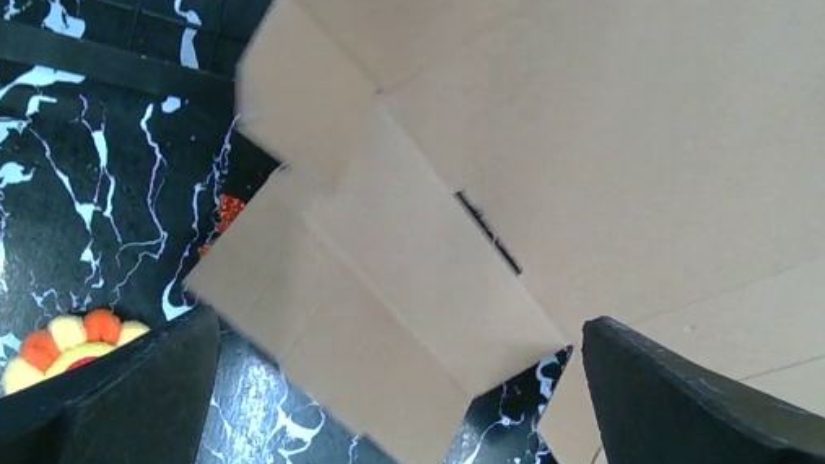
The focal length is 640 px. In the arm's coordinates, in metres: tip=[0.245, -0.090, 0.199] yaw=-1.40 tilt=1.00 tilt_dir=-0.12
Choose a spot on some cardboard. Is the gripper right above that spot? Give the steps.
Cardboard: at (658, 54)
Going straight down, the gripper lands at: (273, 305)
Gap right in the image ~ 0.124 m
Gap up in the image ~ 0.100 m
Image right, in the arm's axes = (cos(yaw), sin(yaw)) = (cos(-1.40), sin(-1.40)) = (0.170, -0.985)
Image up, in the arm's axes = (-sin(yaw), cos(yaw)) = (0.985, 0.170)
Move = gap right * image right + gap up * image up = 0.124 * (0.170, -0.985) + 0.100 * (0.985, 0.170) = (0.120, -0.105) m
Goal = tip + move = (0.245, -0.090) + (0.120, -0.105) = (0.365, -0.195) m
Distance to move = sqrt(0.120**2 + (-0.105)**2) = 0.159 m
Lined up (within 0.02 m)? 0.159 >= 0.02, so no
